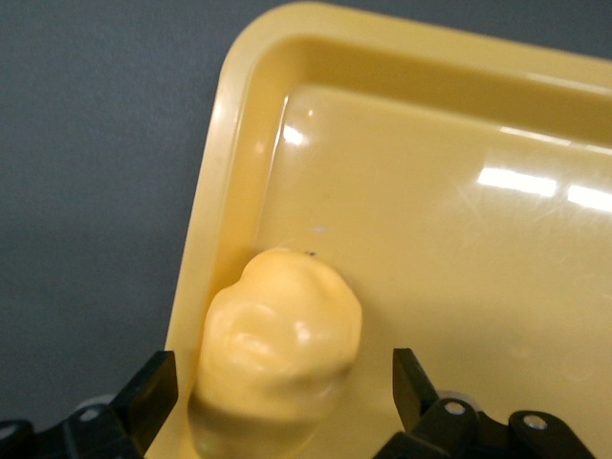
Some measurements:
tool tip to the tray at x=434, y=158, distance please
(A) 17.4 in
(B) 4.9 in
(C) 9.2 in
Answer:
B
